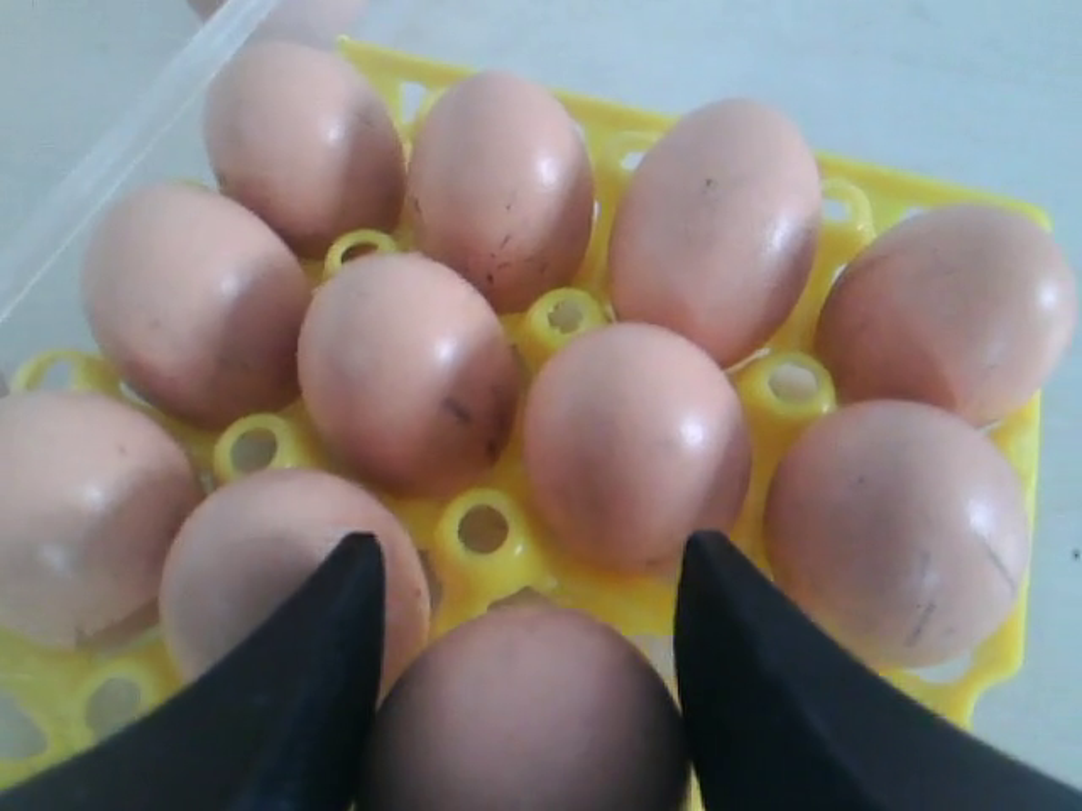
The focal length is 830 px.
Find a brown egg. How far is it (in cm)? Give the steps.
Location: (523, 727)
Endpoints: (382, 707), (675, 707)
Span in the image = 675 - 382 = 293 px
Real span ≈ 3.6 cm
Distance from the camera = focal length * real span / span in the image = 830 * 3.6 / 293 = 10.2 cm
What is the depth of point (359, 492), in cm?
16.3
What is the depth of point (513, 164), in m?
0.186
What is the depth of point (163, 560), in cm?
16.7
